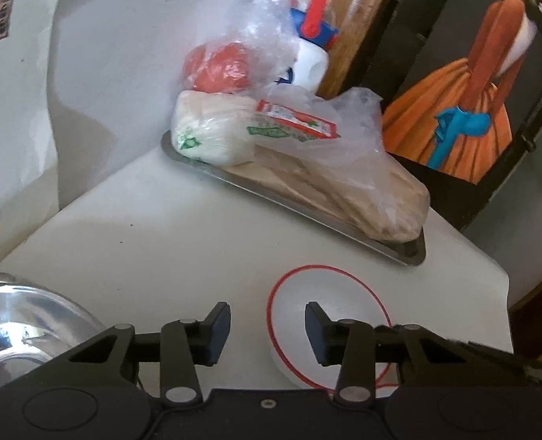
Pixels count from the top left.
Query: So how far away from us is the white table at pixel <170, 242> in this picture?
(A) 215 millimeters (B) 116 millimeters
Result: A
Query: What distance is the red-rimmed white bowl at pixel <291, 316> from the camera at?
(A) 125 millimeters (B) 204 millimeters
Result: B
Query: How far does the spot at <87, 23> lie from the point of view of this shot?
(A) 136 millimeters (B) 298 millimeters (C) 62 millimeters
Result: A
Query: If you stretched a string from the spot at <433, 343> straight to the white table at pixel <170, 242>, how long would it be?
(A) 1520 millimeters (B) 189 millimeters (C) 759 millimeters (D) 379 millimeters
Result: B
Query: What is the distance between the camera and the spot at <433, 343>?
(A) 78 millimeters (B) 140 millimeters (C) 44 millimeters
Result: A
